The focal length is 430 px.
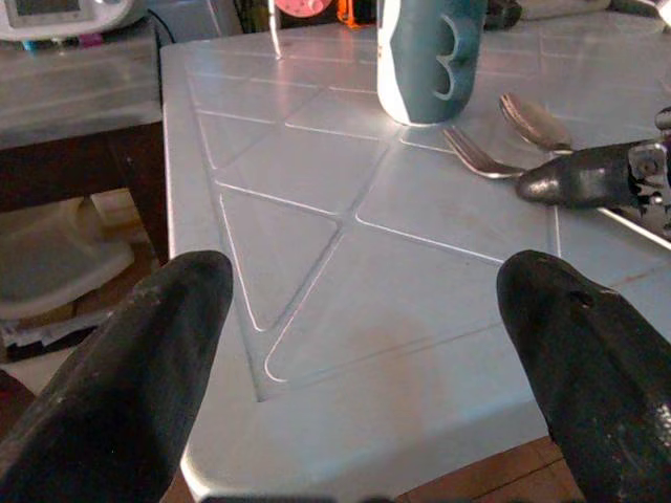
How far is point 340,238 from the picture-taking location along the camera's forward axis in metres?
0.216

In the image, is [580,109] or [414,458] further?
[580,109]

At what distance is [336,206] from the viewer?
240 millimetres

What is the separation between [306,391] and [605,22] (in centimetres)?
71.1

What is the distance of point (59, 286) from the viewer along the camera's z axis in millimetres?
830

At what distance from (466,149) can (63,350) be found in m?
0.856

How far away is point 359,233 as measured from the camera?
0.218 meters

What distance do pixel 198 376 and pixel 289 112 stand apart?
32.1cm

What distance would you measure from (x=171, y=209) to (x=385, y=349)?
161 millimetres

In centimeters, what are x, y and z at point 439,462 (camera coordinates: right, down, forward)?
(3.3, 6.8, 13.6)

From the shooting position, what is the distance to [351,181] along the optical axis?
0.261m

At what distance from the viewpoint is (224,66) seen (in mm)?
523

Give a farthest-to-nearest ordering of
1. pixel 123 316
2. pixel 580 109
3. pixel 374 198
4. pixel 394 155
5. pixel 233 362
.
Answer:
pixel 580 109 → pixel 394 155 → pixel 374 198 → pixel 233 362 → pixel 123 316

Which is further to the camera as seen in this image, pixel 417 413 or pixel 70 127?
pixel 70 127

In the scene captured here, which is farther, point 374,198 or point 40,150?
point 40,150

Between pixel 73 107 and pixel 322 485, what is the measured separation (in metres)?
0.452

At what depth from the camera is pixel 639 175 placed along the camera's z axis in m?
0.184

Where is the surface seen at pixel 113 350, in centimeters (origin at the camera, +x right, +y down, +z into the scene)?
(-3.3, 1.5, 6.3)

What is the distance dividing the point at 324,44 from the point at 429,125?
13.21 inches

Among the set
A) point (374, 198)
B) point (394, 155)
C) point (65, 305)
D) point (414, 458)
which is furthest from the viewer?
point (65, 305)

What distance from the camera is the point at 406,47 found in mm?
283

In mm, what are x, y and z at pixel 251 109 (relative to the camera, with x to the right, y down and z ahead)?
(-78, -129, 384)

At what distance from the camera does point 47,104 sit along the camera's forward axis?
17.23 inches
